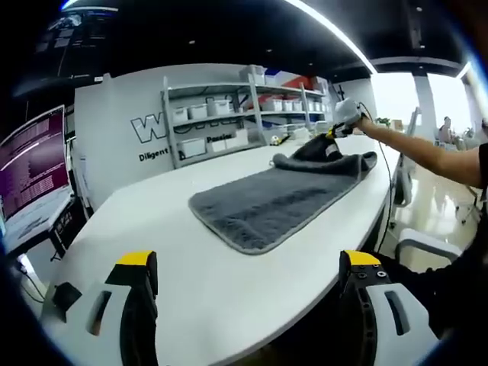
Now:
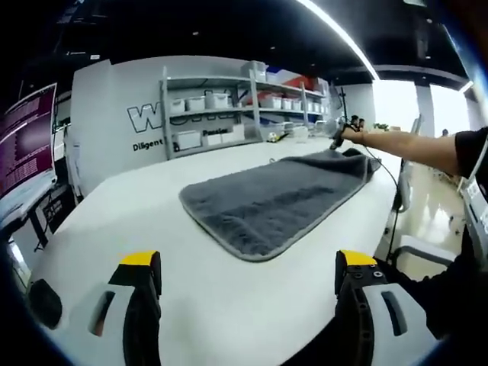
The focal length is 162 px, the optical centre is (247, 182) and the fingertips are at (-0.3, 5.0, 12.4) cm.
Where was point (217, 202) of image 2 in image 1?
[222, 208]
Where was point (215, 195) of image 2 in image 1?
[220, 202]
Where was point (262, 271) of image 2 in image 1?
[259, 261]
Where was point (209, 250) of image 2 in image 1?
[215, 249]
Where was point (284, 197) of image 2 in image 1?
[280, 200]
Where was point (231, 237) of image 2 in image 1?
[234, 236]
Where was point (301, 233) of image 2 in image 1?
[293, 230]
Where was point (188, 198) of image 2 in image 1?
[198, 206]
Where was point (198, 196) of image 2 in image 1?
[206, 203]
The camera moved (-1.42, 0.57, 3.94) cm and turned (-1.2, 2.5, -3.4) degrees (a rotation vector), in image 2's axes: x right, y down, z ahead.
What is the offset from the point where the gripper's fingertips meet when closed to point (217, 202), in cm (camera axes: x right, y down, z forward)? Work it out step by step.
Match in image 1: (222, 208)
Lens distortion: small
With the camera's turn undone = (222, 208) rotated by (1.2, -2.5, 3.4) degrees = (213, 203)
Parallax in x = 213 - 217 = -4 px, too small to triangulate
Depth by eye ≈ 29.6 cm
Right of the camera ≈ -5.6 cm
Down from the camera ≈ 3.8 cm
From the fingertips = (right, down, depth) - fingertips = (-5.6, 3.8, 29.6) - (-0.3, 5.0, 12.4) = (-5.3, -1.2, 17.2) cm
Would the fingertips close on that exact spot? no
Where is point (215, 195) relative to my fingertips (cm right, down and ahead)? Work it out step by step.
Match in image 1: (220, 202)
Lens distortion: small
With the camera's turn undone = (220, 202) rotated by (1.2, -2.5, 3.4) degrees = (212, 197)
Parallax in x = 212 - 215 = -3 px, too small to triangulate
Depth by eye ≈ 33.2 cm
Right of the camera = (x - centre x) * depth / focal length = (215 - 247) * 33.2 / 162 = -6.6 cm
Down from the camera = (y - centre y) * depth / focal length = (195 - 182) * 33.2 / 162 = 2.7 cm
From the fingertips = (right, down, depth) - fingertips = (-6.6, 2.7, 33.2) - (-0.3, 5.0, 12.4) = (-6.3, -2.3, 20.8) cm
Would the fingertips close on that exact spot? no
